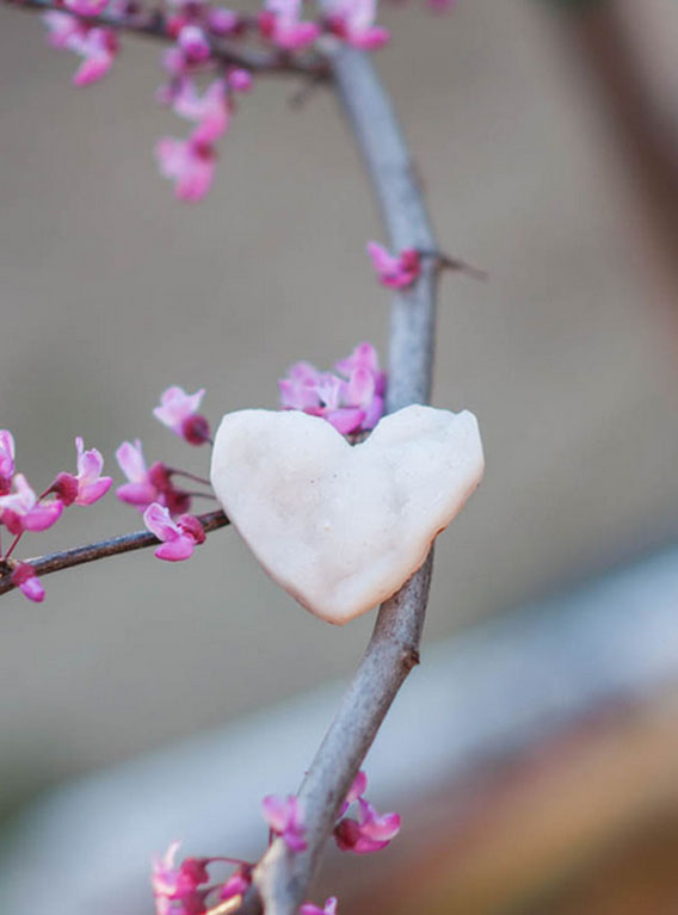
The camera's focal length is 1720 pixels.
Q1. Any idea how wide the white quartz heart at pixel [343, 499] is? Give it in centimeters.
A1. 4cm.

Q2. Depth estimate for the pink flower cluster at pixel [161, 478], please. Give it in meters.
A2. 0.27m.

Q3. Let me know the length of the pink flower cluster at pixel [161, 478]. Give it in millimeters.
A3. 27mm.

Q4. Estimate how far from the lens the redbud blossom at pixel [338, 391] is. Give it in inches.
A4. 11in.

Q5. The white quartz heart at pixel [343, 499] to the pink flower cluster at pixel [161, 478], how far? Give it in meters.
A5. 0.04m.

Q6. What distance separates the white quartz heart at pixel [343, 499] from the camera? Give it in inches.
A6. 10in.

